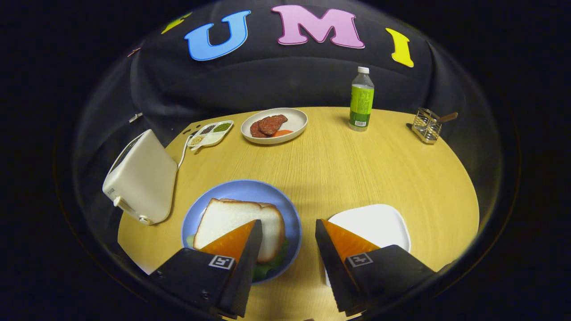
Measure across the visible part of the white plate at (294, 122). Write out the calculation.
Actual span ≈ 20.7 cm
Edge pixels: (240, 131), (307, 121)
Span in the image = sqrt((307 - 240)^2 + (131 - 121)^2) = 68 px
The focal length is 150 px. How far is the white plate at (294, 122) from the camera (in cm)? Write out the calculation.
Distance from the camera = focal length * actual span / span in the image = 150 * 20.7 / 68 = 45.7 cm
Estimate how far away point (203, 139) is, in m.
0.423
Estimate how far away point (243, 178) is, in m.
0.305
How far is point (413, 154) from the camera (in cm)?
28.2
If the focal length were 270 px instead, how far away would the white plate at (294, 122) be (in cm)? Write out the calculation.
Distance from the camera = focal length * actual span / span in the image = 270 * 20.7 / 68 = 82.2 cm
